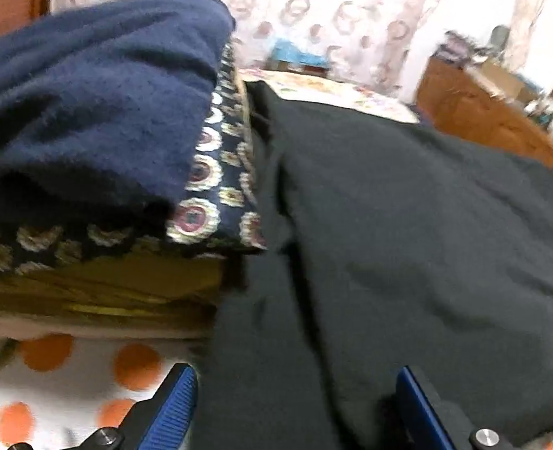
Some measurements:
The camera sees the surface at column 182, row 76 at a depth of 101 millimetres.
The surface at column 146, row 352 sits 126 millimetres from the camera.
The surface at column 133, row 198 has a depth from the camera of 81 millimetres.
Looking through the camera, the surface at column 374, row 182 is about 214 millimetres away.
